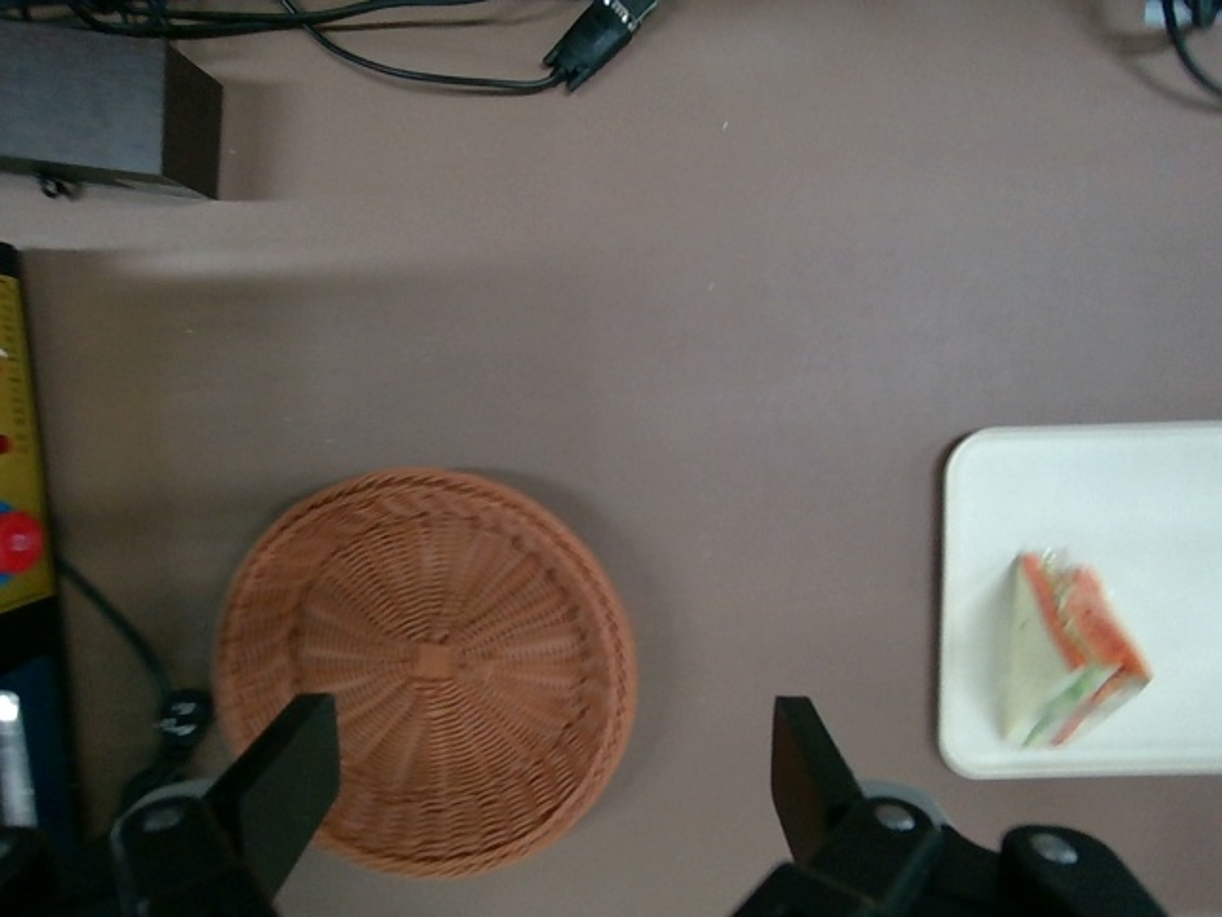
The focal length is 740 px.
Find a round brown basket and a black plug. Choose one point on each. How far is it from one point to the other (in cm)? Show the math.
Round brown basket: at (426, 597), depth ≈ 54.0 cm
Black plug: at (575, 65), depth ≈ 50.8 cm
Difference across the image ≈ 38.7 cm
Depth difference = 54.0 - 50.8 = 3.2 cm
Distance = sqrt(difference across the image^2 + depth difference^2) = sqrt(38.7^2 + 3.2^2) = 38.8 cm
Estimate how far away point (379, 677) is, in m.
0.548
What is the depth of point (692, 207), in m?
0.530
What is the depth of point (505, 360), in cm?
54.1
